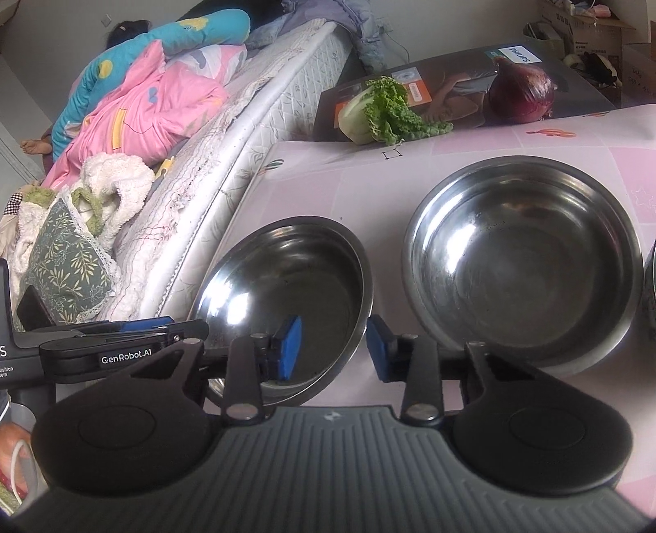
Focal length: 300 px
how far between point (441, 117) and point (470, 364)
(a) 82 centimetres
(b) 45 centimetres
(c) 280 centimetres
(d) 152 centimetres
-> b
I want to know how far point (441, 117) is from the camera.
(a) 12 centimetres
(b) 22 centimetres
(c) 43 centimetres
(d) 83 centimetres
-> c
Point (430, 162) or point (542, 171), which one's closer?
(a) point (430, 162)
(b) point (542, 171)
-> b
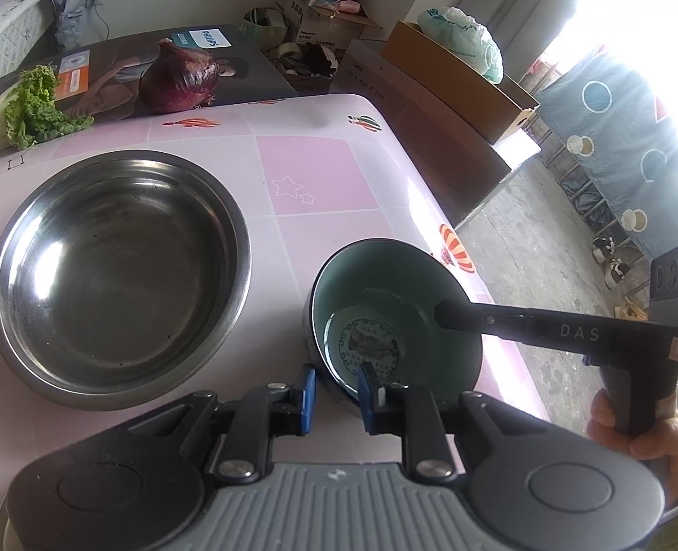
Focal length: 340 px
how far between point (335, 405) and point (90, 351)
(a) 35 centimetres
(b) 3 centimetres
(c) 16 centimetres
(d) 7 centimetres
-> c
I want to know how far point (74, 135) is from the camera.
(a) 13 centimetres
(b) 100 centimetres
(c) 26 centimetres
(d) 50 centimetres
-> c
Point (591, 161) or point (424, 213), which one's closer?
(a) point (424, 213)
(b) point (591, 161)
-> a
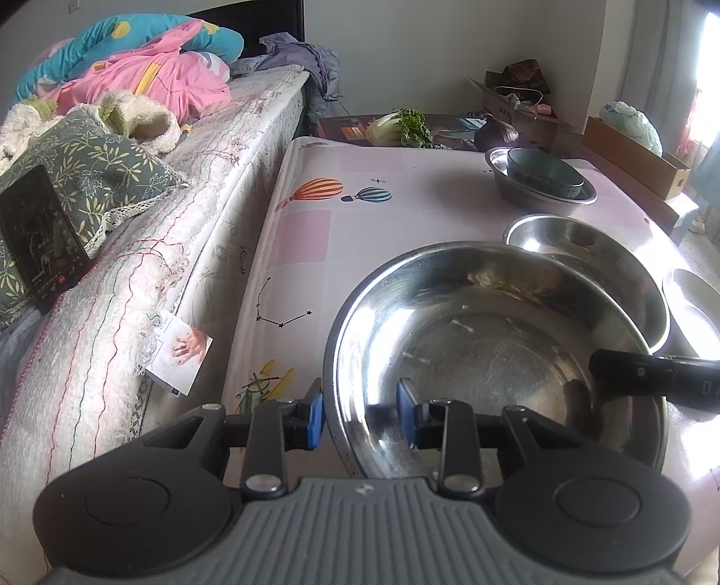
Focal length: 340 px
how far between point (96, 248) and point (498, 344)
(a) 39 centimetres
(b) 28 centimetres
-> a
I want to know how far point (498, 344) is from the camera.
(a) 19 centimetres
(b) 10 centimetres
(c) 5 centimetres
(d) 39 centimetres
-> a
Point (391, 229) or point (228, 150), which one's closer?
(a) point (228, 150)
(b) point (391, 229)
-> b
